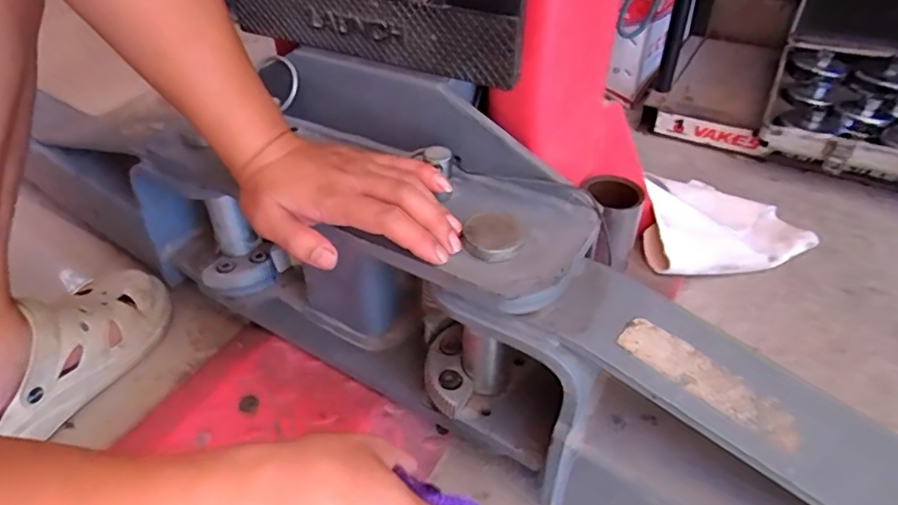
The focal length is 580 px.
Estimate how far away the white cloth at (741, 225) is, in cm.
73.9
